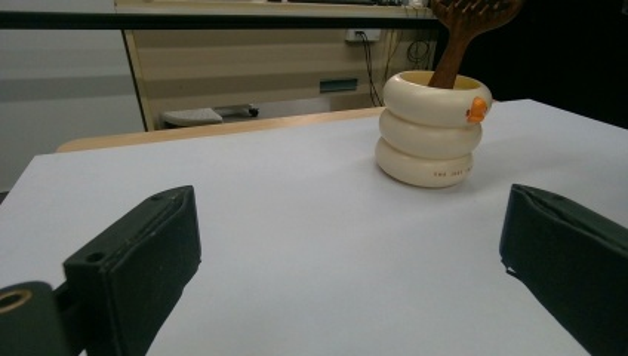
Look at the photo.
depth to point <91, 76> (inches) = 45.2
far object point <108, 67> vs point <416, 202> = point <108, 67>
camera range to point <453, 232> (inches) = 10.5
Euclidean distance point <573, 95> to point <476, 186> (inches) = 35.2
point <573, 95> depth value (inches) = 37.2
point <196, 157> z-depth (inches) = 14.3
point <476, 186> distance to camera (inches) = 13.1
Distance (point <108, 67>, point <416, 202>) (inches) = 50.2
